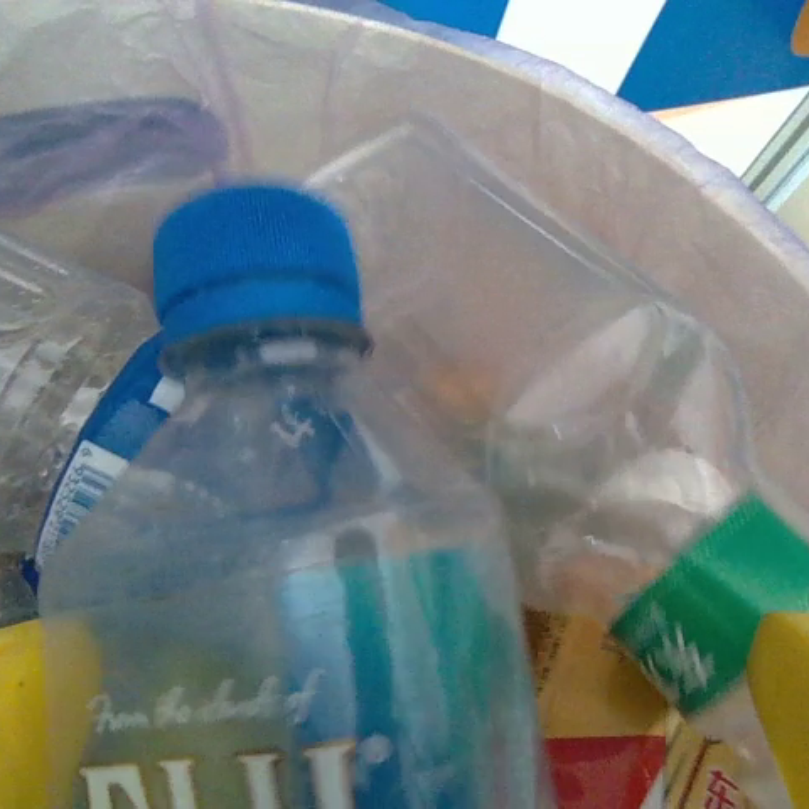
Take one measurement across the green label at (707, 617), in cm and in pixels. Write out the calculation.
Real size ≈ 3.3 cm
Edge pixels: (646, 673), (799, 536)
Apparent size = sqrt((799 - 646)^2 + (673 - 536)^2) = 205 px
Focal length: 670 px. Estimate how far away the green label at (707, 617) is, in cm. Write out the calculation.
Distance from the camera = focal length * real size / apparent size = 670 * 3.3 / 205 = 10.8 cm
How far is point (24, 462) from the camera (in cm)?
13.1
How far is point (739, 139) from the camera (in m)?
0.595
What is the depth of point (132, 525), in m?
0.081
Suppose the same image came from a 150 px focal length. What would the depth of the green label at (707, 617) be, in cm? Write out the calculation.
Distance from the camera = focal length * real size / apparent size = 150 * 3.3 / 205 = 2.4 cm
